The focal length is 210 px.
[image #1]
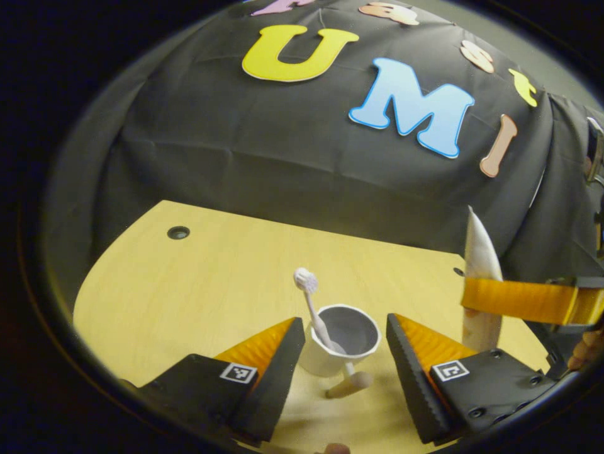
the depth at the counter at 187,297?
approximately 30 cm
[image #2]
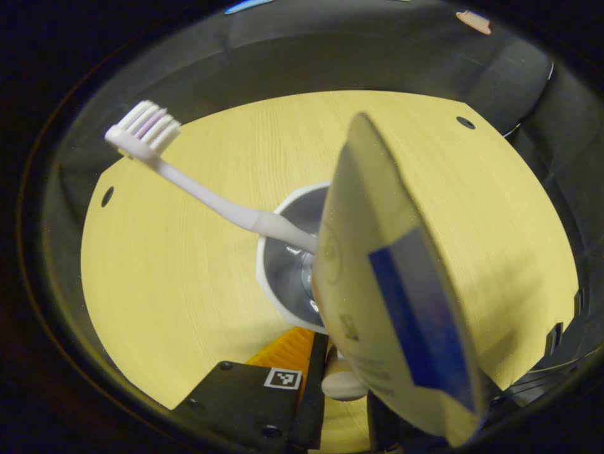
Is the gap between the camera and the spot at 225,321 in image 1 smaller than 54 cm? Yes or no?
yes
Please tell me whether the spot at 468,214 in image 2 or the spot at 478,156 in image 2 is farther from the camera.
the spot at 478,156 in image 2
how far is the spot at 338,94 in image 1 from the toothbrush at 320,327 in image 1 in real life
approximately 62 cm
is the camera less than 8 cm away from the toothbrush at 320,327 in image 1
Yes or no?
no
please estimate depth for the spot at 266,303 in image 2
approximately 21 cm
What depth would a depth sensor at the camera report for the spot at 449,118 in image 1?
approximately 45 cm
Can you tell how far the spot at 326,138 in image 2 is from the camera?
approximately 30 cm
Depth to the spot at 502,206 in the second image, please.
approximately 22 cm
